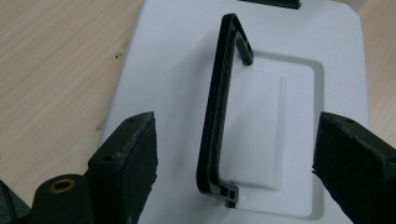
Need to know the nearer one: the spot at pixel (146, 1) or the spot at pixel (342, 97).
spot at pixel (342, 97)
Given 0.09 m, is the spot at pixel (307, 10) nearer the camera than that?
no
So which is further, the spot at pixel (379, 160) or the spot at pixel (14, 78)?
spot at pixel (14, 78)
Estimate depth: the spot at pixel (330, 51). (in metres) Leave out the unit.
0.195
Report the depth value at the spot at pixel (307, 74). (in metres) Leave out the unit.
0.192
